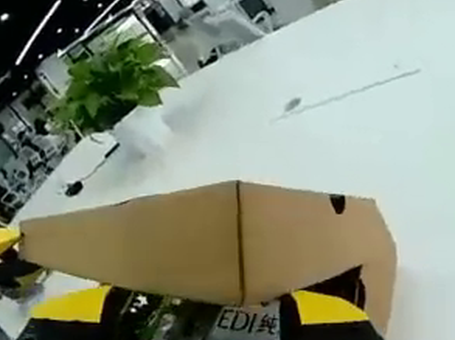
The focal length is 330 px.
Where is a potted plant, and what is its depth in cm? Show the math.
Location: (115, 89)
Edge pixels: (106, 131), (136, 40)
Apparent size = √((136 − 106)² + (131 − 40)²) = 96 px
True size ≈ 25.9 cm
Distance = focal length × true size ÷ apparent size = 330 × 25.9 ÷ 96 = 89.0 cm
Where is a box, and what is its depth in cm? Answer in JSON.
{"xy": [232, 241], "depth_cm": 9.5}
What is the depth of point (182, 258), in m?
0.107
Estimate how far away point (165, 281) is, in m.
0.111
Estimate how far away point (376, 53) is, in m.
0.534
